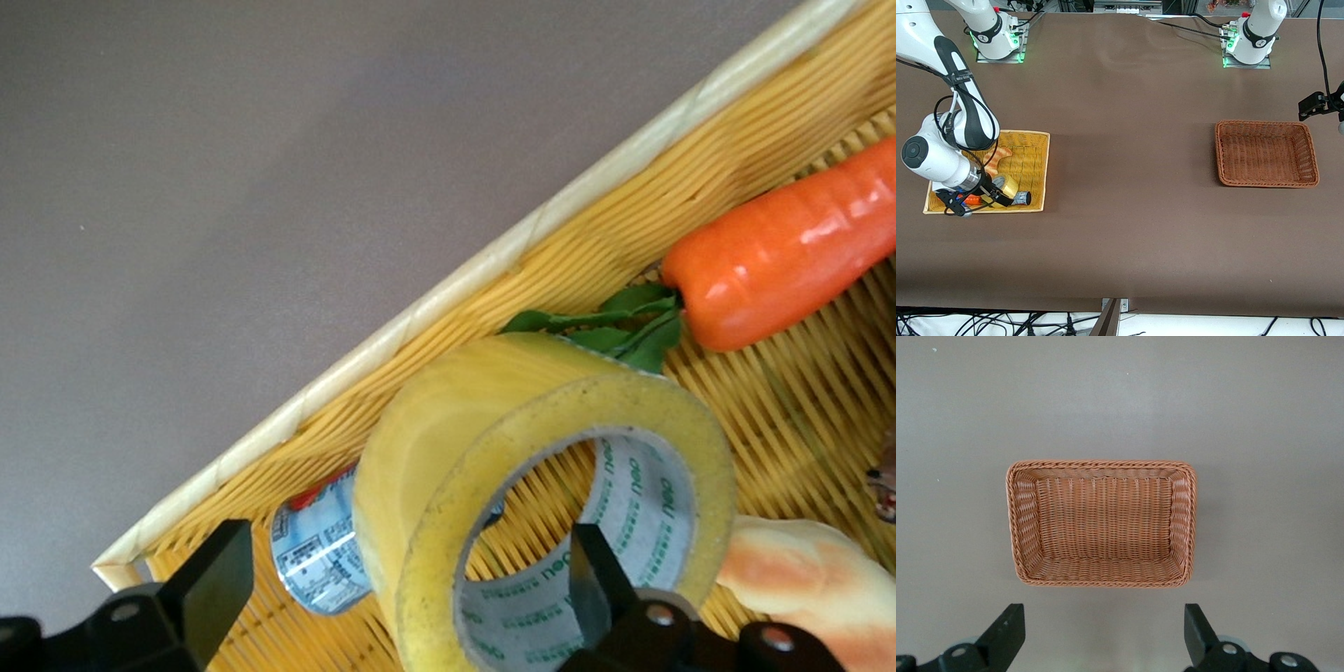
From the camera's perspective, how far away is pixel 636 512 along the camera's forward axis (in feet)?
0.606

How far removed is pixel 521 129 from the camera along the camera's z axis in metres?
0.204

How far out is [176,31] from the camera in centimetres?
22.2

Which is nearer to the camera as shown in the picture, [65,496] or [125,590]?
[125,590]

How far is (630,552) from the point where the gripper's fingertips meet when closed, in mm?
76

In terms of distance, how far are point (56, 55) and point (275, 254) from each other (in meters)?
0.130

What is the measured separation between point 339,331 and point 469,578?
0.122 meters

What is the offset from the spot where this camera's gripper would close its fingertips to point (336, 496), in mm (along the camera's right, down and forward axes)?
(-30, -3, 29)

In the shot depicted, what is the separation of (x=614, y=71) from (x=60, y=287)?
26.2cm

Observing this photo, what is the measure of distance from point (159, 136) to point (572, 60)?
0.175 m

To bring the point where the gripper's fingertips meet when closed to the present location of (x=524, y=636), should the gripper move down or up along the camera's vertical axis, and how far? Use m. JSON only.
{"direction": "down", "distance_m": 0.035}

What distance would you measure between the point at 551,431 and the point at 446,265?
104 millimetres

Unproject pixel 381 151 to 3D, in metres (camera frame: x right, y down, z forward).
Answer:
(-0.028, -0.074, 0.216)

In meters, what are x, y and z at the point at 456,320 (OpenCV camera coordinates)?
(0.002, -0.006, 0.164)

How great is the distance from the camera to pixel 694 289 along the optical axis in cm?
16.7

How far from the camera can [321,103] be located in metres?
0.217

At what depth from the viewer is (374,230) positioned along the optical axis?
222 millimetres

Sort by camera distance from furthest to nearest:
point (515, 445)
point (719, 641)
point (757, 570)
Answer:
point (757, 570) → point (515, 445) → point (719, 641)

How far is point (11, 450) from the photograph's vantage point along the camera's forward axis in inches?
10.96

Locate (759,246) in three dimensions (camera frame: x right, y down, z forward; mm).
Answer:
(92, -27, 161)

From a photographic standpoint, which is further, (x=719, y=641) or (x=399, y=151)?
(x=399, y=151)

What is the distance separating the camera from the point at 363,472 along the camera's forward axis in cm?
16.6

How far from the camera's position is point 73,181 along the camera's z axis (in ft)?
0.799

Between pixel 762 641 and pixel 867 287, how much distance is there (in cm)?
14.6

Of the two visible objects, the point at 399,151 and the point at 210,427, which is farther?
the point at 210,427

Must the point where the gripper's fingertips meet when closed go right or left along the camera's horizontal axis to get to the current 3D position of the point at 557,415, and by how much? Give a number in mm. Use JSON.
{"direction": "right", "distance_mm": 37}

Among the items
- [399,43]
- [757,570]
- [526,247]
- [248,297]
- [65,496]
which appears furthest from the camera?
[65,496]
